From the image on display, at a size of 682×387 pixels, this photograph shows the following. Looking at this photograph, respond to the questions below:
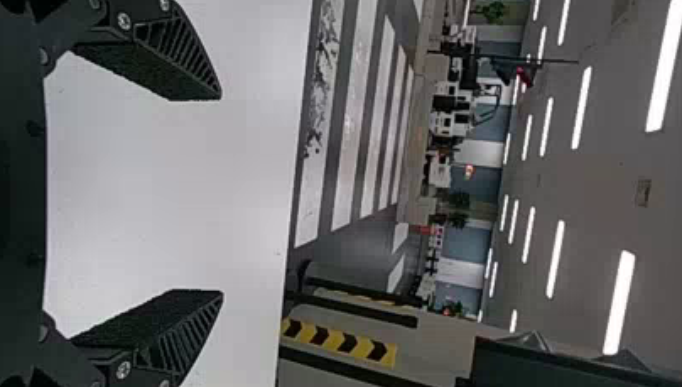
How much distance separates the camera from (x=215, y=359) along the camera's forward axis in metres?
0.47

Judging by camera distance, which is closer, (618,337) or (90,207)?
(90,207)

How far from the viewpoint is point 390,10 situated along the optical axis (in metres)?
4.06

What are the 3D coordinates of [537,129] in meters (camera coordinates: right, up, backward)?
(4.777, 1.561, -8.702)

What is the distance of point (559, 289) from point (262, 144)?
604.8 cm

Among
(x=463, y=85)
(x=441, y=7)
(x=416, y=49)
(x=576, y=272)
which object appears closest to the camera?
(x=576, y=272)

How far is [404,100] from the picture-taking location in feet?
18.45

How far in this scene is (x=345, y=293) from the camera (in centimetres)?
303.9

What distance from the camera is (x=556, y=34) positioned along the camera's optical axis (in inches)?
308.37

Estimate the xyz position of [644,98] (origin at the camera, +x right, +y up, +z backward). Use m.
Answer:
(3.099, 0.969, -3.609)

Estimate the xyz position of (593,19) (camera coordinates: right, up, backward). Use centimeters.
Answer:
(399.9, 276.1, -561.6)

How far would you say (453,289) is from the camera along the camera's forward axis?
12019mm

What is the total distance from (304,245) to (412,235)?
764.7cm

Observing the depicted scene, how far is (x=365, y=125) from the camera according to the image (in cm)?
378.8

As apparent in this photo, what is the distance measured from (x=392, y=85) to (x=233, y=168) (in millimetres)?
4495

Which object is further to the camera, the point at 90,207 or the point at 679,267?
the point at 679,267

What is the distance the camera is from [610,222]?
3.95m

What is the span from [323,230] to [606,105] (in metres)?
4.12

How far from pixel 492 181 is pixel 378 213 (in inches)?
303.44

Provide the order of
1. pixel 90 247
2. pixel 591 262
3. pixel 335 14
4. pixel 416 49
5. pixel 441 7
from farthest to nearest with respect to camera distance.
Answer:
pixel 441 7 → pixel 416 49 → pixel 591 262 → pixel 335 14 → pixel 90 247

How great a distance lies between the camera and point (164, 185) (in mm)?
355

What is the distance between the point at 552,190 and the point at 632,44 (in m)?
3.02

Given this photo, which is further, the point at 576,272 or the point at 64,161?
the point at 576,272
